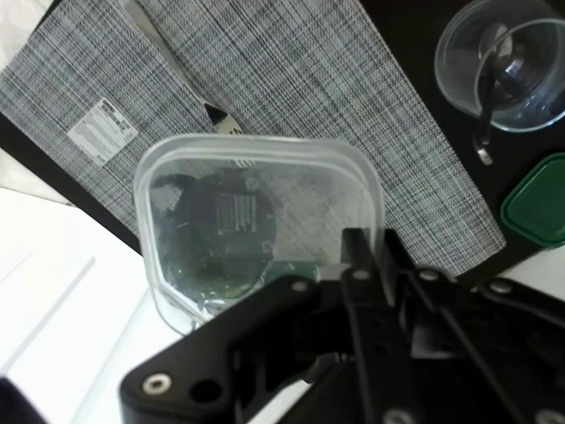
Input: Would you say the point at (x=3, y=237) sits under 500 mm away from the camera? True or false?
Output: false
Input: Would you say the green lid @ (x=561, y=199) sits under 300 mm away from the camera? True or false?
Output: false
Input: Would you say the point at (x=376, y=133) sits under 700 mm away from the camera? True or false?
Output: true
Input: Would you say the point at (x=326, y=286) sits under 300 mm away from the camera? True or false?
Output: true
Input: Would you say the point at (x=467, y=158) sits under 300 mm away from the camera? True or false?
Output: false
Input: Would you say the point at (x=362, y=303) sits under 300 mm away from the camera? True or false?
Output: true
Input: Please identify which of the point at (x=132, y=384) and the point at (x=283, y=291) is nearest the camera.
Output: the point at (x=132, y=384)
